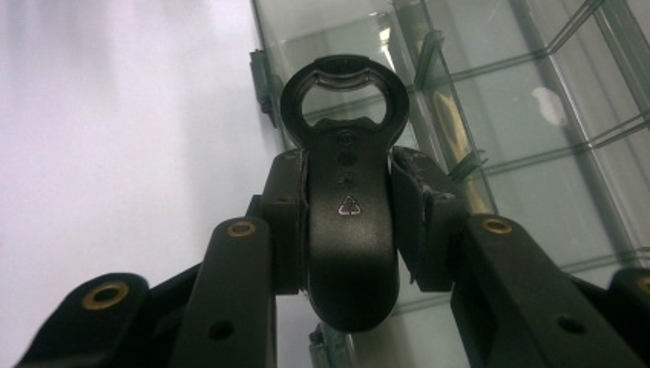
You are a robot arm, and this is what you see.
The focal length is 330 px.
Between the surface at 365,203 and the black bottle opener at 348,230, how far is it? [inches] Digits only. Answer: 0.3
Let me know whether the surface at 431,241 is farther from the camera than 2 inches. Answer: yep
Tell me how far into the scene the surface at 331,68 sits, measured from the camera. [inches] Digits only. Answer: 4.0
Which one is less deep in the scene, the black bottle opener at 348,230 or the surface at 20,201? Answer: black bottle opener at 348,230
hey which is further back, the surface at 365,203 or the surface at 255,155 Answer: surface at 255,155
